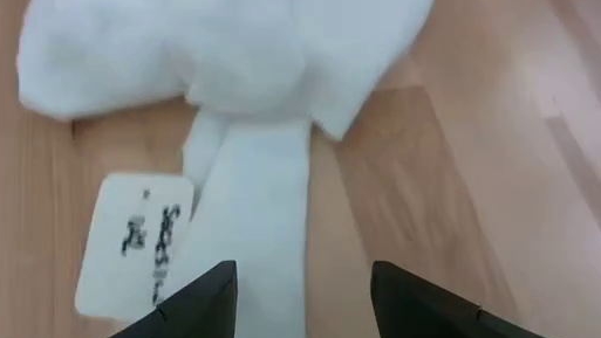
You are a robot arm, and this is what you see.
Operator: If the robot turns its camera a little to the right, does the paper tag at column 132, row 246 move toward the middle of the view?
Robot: No.
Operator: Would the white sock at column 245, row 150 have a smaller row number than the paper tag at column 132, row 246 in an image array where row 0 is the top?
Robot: Yes.
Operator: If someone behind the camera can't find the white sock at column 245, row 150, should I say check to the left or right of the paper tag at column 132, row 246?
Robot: Right.
